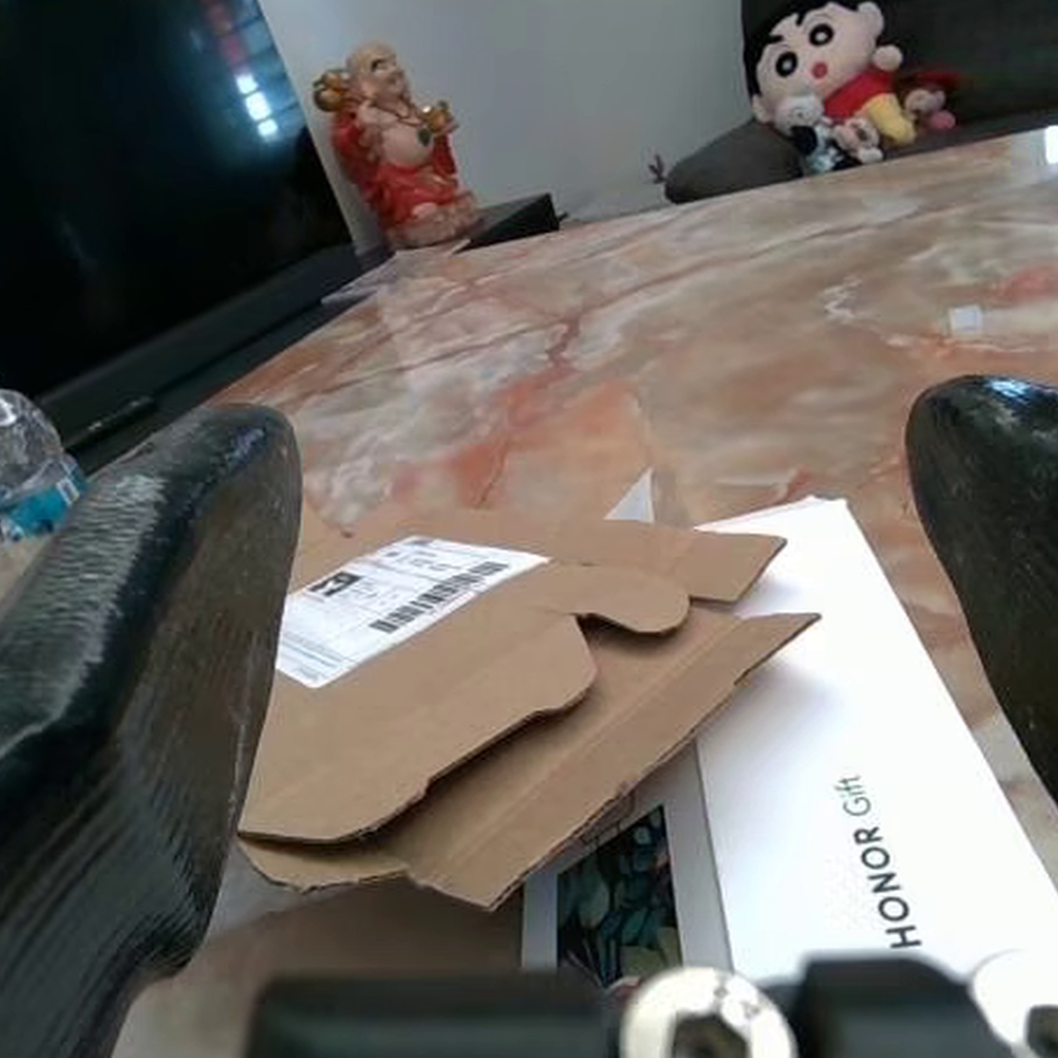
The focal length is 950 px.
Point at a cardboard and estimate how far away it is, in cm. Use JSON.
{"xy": [504, 812], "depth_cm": 18.9}
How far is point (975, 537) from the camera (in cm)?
8.9
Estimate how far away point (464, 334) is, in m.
0.716
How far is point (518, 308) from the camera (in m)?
0.734
